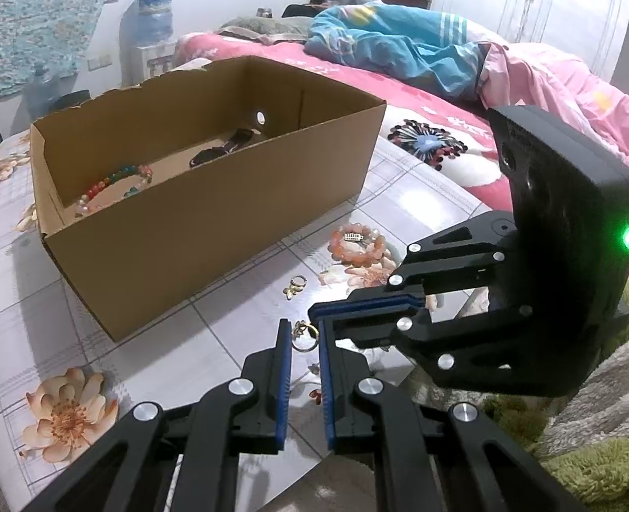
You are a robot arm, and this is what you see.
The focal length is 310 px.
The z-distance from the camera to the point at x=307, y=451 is 16.9 centimetres.
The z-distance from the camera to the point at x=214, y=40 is 71.0 centimetres.
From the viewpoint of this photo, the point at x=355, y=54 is 67.9 centimetres away.
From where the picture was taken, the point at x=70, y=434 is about 13.4 centimetres away.
